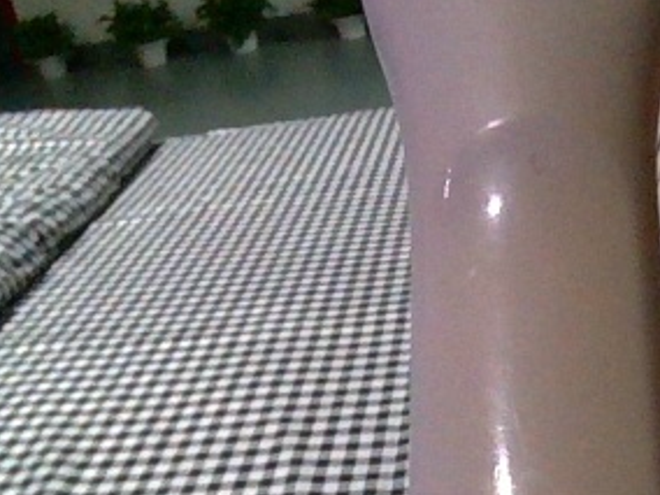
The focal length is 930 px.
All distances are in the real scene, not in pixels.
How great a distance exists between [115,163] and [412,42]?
1.432 m

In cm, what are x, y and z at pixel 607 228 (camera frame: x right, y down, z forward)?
(2.4, -0.2, 8.0)

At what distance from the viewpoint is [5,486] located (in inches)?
30.77

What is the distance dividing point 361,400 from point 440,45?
716mm

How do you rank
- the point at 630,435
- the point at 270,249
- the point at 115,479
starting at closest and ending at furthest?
the point at 630,435 → the point at 115,479 → the point at 270,249

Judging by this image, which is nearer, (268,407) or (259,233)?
(268,407)

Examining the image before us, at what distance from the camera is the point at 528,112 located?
0.085 m

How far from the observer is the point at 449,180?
0.086 m

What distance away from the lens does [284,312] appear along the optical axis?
97.1 centimetres

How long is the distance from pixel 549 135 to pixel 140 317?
3.181ft

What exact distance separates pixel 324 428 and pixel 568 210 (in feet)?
2.309

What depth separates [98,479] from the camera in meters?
0.765

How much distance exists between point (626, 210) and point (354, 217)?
1.090 meters

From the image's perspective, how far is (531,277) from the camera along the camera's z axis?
0.256 feet

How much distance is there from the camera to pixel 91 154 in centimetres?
143.3

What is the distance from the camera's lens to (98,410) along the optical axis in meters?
0.868

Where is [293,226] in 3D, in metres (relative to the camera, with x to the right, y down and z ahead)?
(-0.042, -0.024, 1.175)

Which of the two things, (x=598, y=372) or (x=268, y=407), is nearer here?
(x=598, y=372)

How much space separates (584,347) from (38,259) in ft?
3.866

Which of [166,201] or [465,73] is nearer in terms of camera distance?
[465,73]

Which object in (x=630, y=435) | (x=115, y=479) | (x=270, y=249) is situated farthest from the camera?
(x=270, y=249)

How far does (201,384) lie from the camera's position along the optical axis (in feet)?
2.859

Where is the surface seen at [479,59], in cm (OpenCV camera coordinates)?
(1.4, -1.8, 8.9)
